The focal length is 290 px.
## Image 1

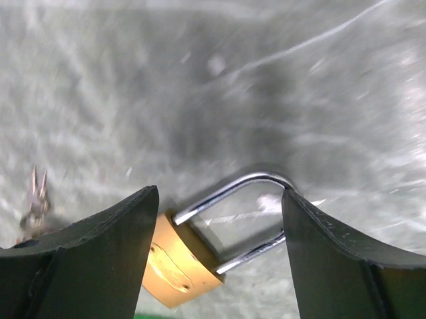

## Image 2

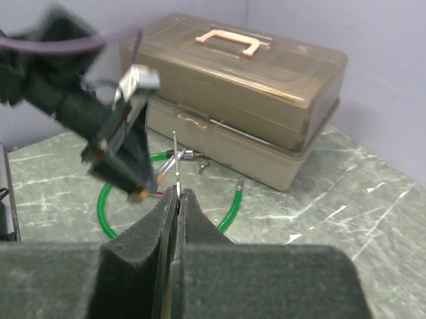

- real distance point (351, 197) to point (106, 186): 48 cm
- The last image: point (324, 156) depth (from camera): 64 cm
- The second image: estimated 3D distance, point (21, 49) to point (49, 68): 3 cm
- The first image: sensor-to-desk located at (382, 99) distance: 13 cm
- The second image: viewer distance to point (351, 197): 57 cm
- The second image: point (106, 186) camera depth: 56 cm
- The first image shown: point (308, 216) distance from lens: 10 cm
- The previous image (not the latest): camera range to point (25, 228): 22 cm
